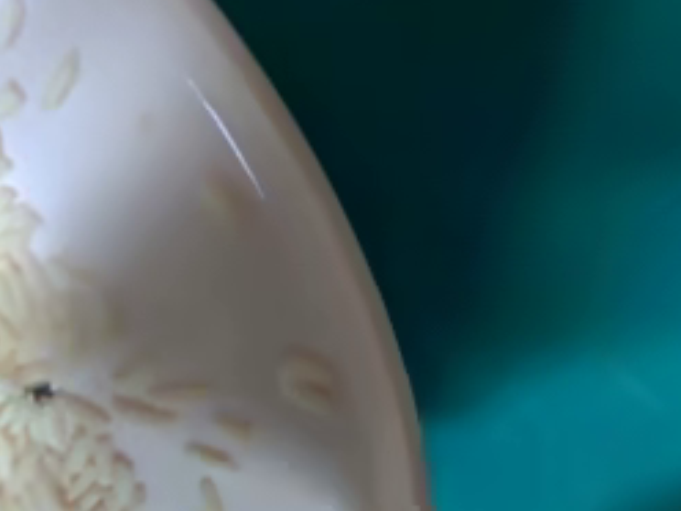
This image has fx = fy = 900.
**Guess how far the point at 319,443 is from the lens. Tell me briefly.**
About 4.3 inches from the camera.

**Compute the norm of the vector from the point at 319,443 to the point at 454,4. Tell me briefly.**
The distance is about 2.1 inches.

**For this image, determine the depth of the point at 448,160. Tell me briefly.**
I'd estimate 3.9 inches.

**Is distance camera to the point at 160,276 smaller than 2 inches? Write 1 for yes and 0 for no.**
0

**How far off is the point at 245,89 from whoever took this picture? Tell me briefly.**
Close to 3.9 inches.

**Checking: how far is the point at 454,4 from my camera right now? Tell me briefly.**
It's 3.6 inches away.

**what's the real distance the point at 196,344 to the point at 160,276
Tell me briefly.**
Roughly 0.4 inches in a straight line.

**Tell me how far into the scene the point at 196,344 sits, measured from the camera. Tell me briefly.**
The depth is 4.2 inches.

